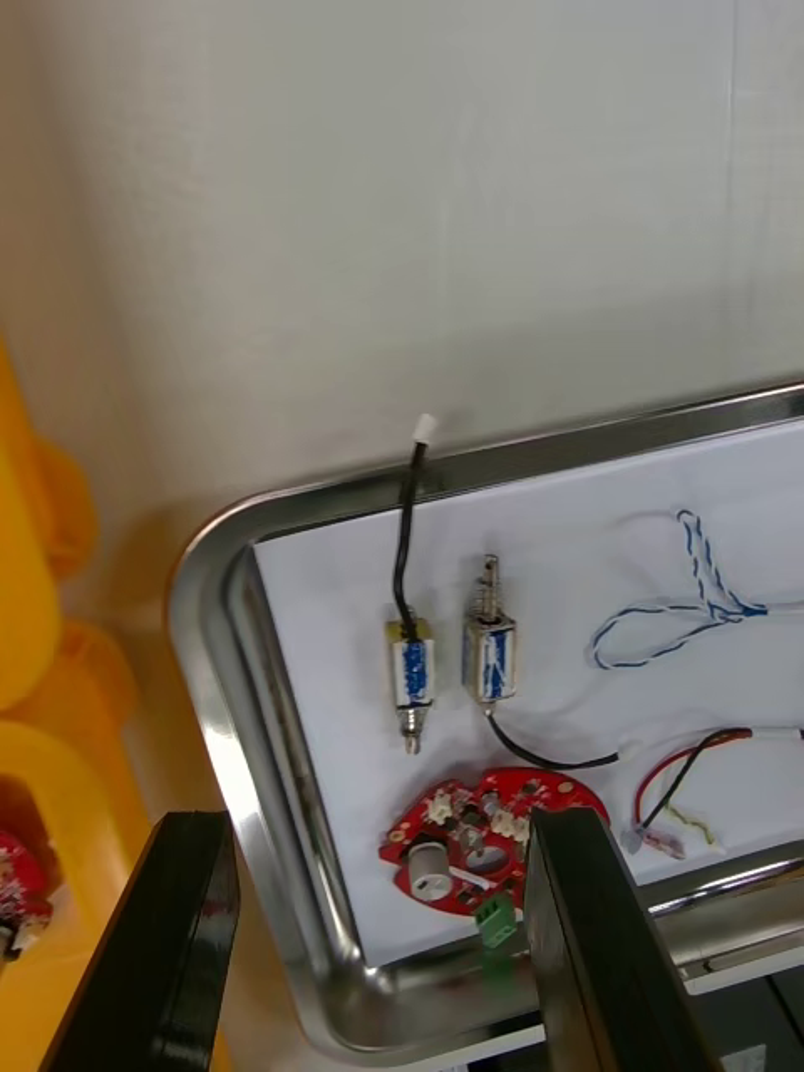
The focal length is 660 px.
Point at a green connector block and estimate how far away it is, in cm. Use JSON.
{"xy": [498, 917], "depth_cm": 27.4}
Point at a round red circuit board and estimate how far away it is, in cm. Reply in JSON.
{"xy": [484, 840], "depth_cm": 26.1}
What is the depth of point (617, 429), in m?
0.191
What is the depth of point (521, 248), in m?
0.202
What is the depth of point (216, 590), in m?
0.196
